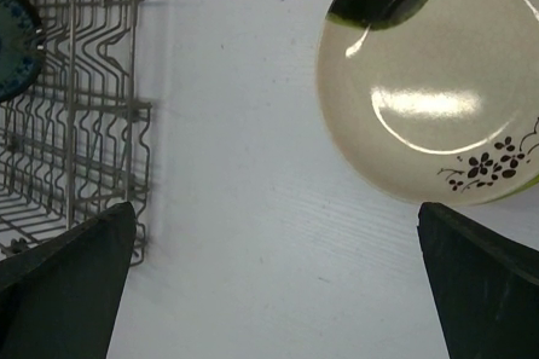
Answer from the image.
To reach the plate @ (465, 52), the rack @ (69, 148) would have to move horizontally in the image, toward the right.
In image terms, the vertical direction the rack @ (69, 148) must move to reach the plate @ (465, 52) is up.
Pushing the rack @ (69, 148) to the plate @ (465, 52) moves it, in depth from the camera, closer
